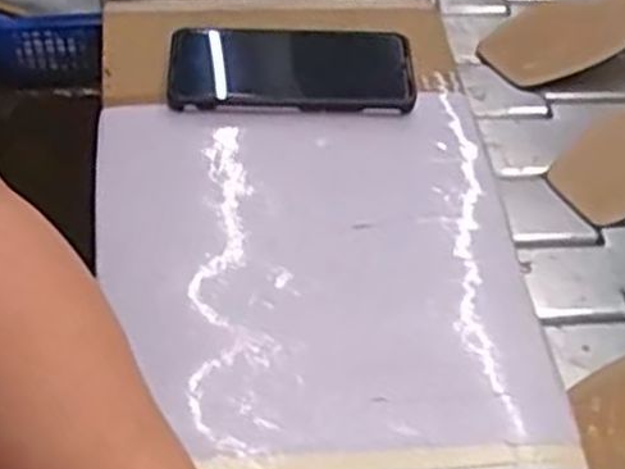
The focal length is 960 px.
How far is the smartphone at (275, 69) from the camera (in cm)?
65.9
